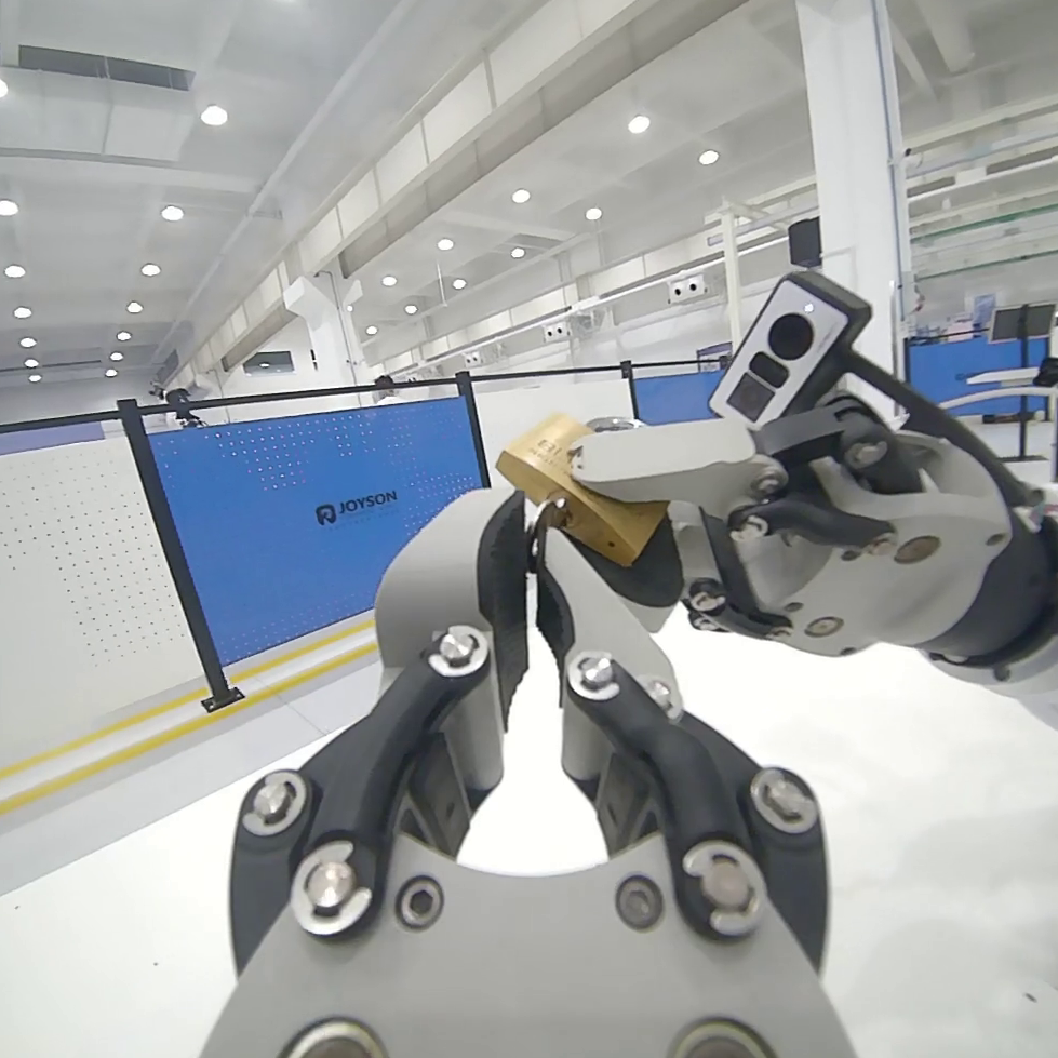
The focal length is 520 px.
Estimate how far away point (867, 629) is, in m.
0.167
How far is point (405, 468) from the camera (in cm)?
244.1
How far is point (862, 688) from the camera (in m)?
0.457
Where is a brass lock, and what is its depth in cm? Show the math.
Position in the image: (540, 461)
Edges: (526, 433), (648, 542)
Span in pixels = sqrt((648 - 526)^2 + (542 - 433)^2) = 164 px
Physical span: about 4.7 cm
Depth = focal length * physical span / span in pixels = 520 * 4.7 / 164 = 14.9 cm
